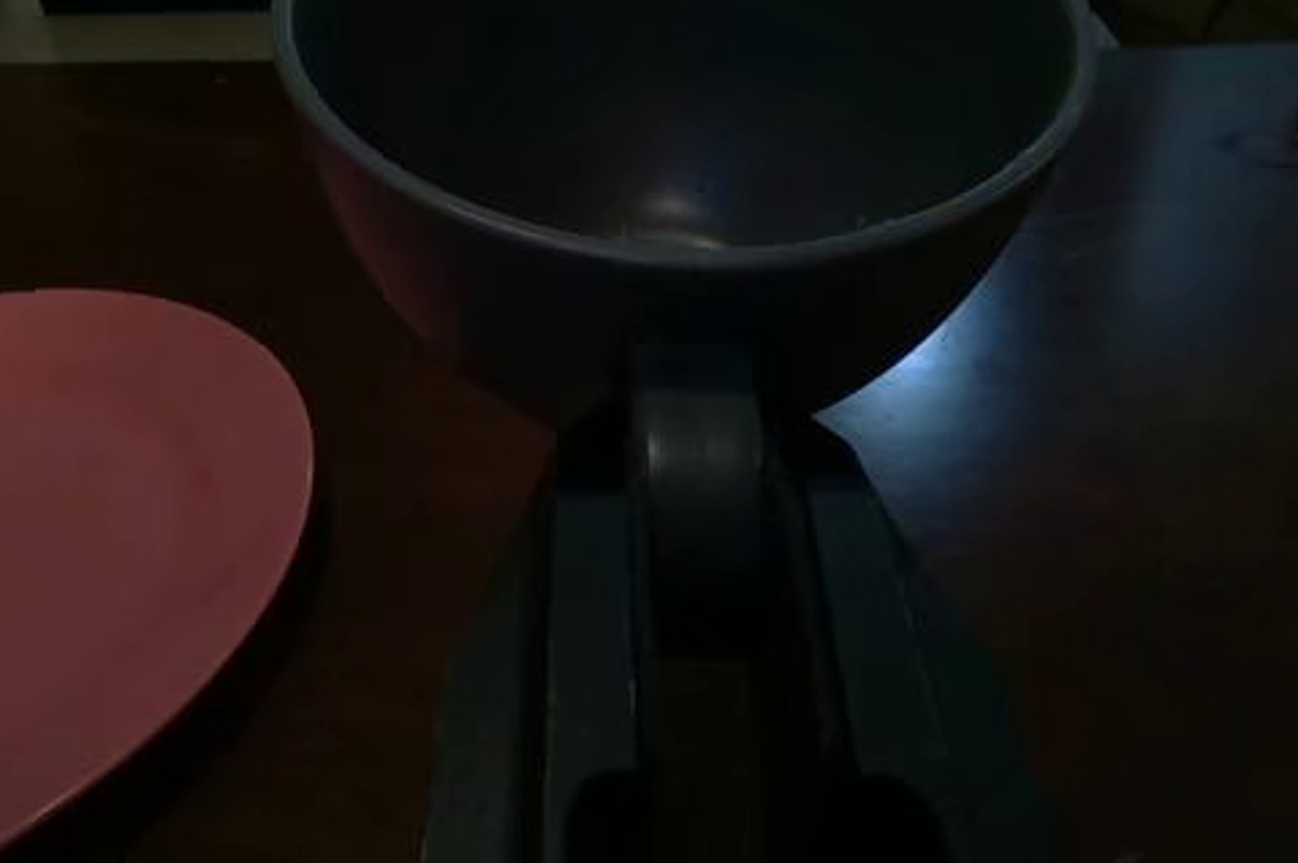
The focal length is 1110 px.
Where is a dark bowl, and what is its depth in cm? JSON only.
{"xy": [639, 82], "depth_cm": 17.6}
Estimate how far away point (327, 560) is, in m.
0.240
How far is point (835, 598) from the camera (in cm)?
7.6
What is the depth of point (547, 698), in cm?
6.9
